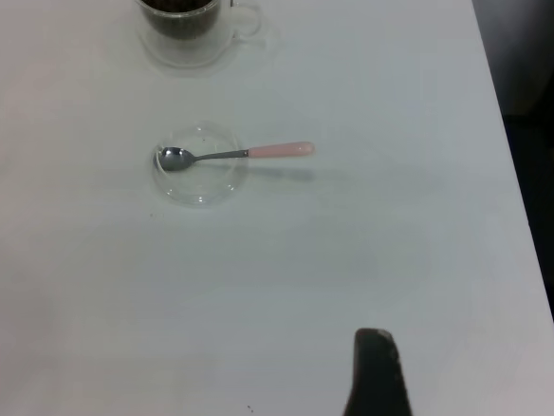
1. Does point (313, 7) appear deeper in the image than point (466, 320)? Yes or no?
Yes
2. How far does the camera sit from point (457, 344)?
~46 centimetres
3. From the camera, how far is point (483, 239)?
~51 centimetres
4. Any idea how far point (313, 7) is from point (156, 34)?
~18 centimetres
5. What's the distance to point (36, 238) from the camera position?
~49 centimetres
